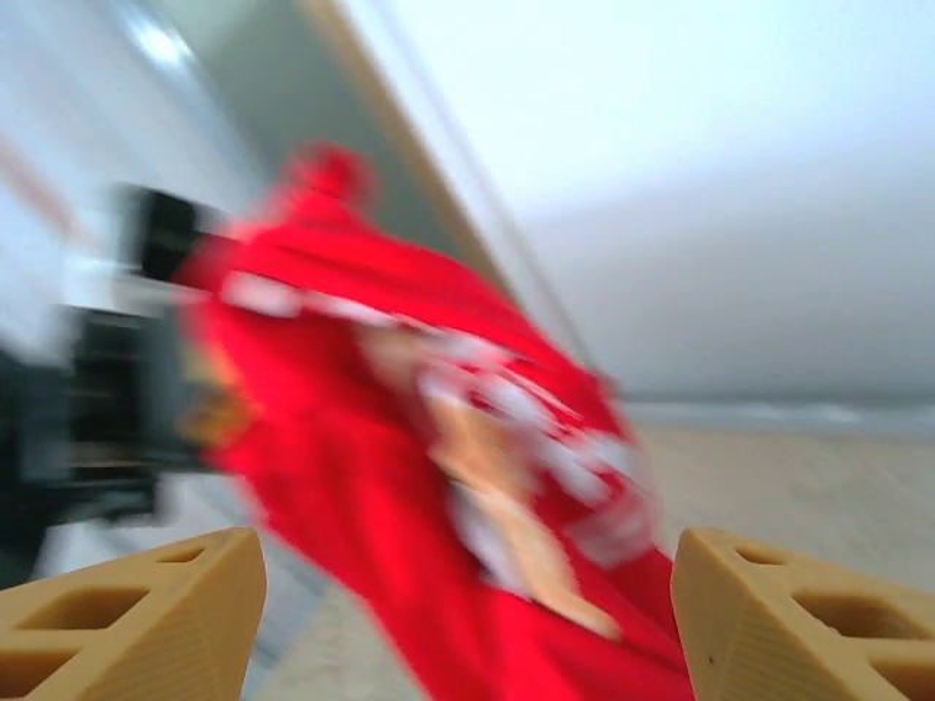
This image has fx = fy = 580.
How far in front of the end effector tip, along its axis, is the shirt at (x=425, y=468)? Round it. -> About 4in
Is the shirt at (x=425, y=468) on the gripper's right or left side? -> Left
